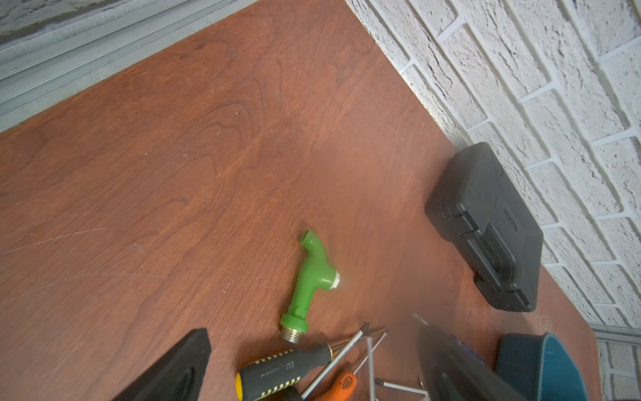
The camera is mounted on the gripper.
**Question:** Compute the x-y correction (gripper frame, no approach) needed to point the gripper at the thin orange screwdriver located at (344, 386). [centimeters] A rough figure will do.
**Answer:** To center the thin orange screwdriver located at (344, 386) on the tool axis, the gripper moves 3 cm right and 18 cm down.

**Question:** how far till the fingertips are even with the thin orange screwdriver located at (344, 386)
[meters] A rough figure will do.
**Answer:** Along where the gripper points, the separation between its tips and the thin orange screwdriver located at (344, 386) is 0.07 m.

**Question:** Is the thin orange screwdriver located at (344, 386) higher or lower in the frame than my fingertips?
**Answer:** The thin orange screwdriver located at (344, 386) is lower in the frame.

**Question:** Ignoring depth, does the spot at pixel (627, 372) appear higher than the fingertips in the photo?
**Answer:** No.

